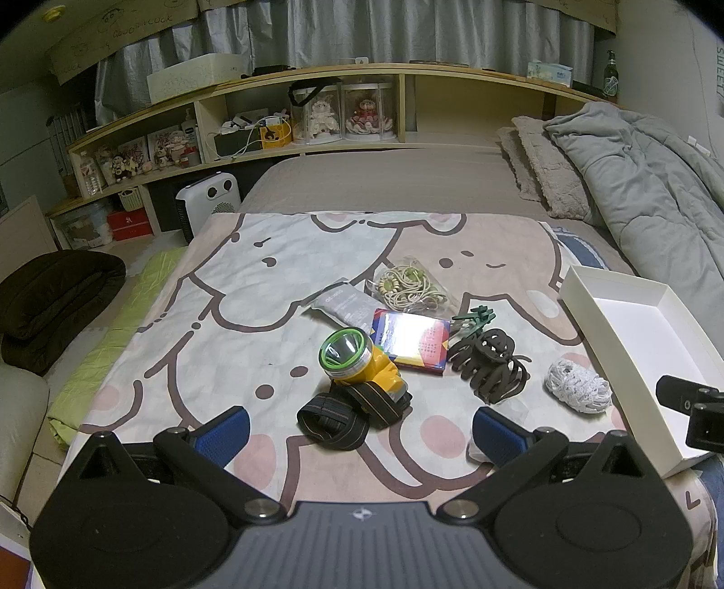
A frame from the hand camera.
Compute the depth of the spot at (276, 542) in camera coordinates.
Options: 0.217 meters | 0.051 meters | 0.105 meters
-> 0.051 meters
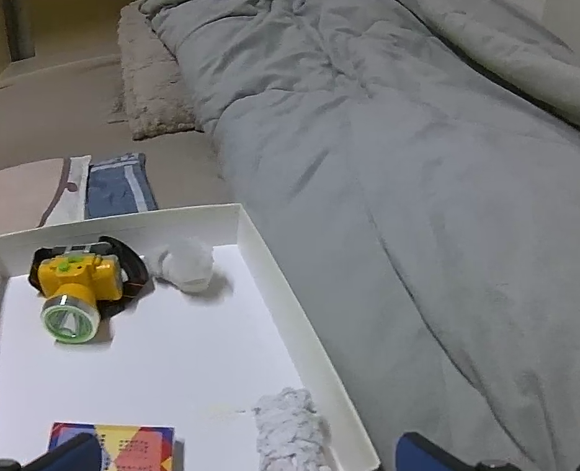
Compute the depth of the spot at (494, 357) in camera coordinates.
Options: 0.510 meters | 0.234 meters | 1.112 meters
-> 0.234 meters
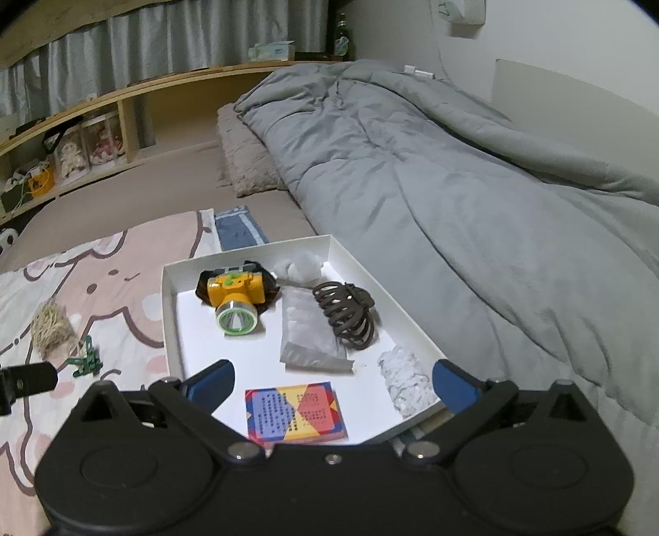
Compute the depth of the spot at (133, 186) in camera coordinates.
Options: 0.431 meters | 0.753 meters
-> 0.753 meters
